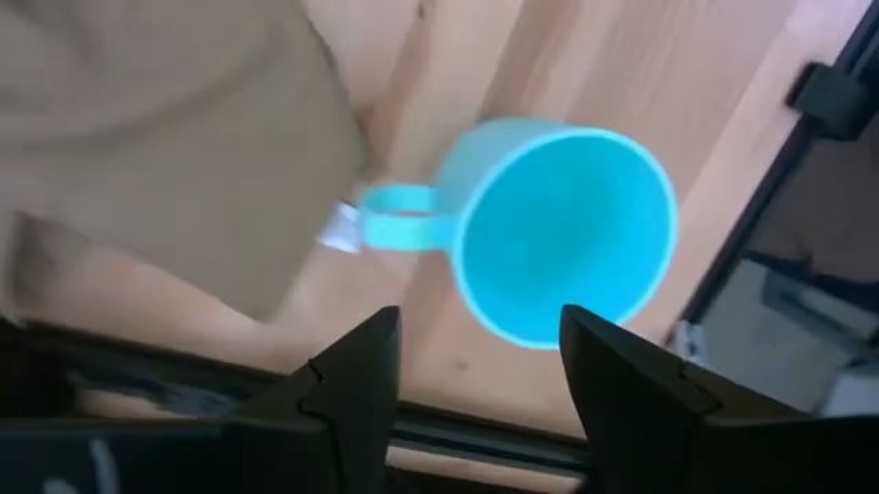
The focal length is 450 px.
Q1. If the camera turned away from the blue mug by mistake, from which edge of the view would the blue mug leave, left or right?
A1. right

Q2. Pushing the blue mug from its left side in the image, would it travel toward the edge or the middle of the photo?
A2. the edge

